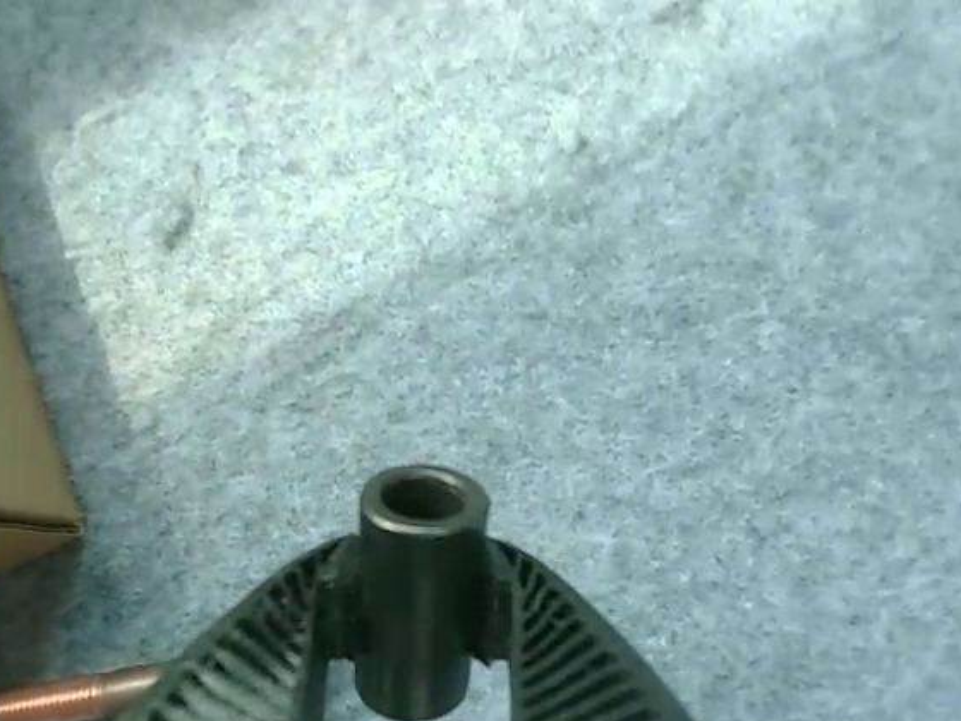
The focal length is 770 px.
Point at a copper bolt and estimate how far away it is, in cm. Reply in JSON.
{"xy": [84, 699], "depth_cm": 16.6}
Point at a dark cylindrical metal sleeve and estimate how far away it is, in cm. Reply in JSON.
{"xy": [423, 562], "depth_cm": 11.1}
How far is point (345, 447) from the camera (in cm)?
17.9
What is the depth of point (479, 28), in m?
0.197
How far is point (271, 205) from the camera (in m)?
0.194
